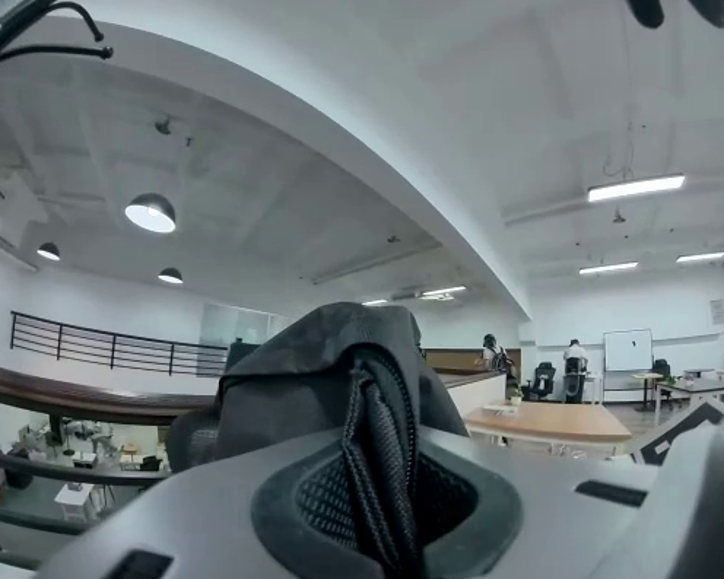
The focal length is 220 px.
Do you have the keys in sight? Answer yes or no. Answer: No
What's the camera's distance to point 291,210 (feet)? Answer: 11.9 feet
Point to the bag. Answer: 304,371
Based on this photo, what's the distance between point 378,479 and point 297,129 (feet)? Answer: 4.1 feet
